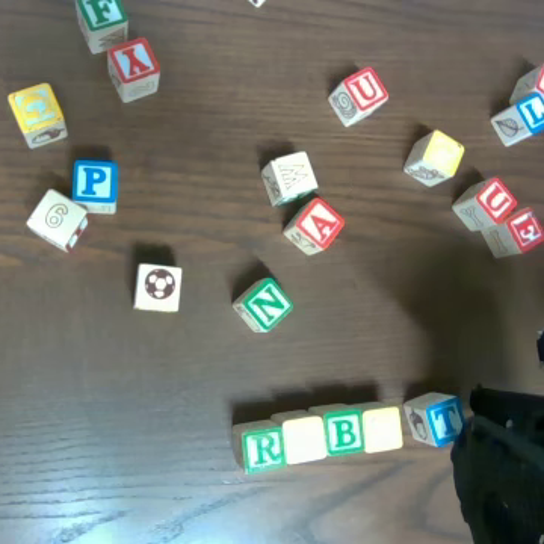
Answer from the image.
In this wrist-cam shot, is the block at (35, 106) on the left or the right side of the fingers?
left

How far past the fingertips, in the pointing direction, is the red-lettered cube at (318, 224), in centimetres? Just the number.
27.5

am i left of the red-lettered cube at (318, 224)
yes

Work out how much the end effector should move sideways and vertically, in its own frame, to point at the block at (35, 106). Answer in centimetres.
left: 12.3, up: 2.6

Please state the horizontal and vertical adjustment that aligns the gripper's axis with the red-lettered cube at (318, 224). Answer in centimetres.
right: 7.9, down: 5.7

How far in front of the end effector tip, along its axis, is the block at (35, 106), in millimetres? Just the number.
284

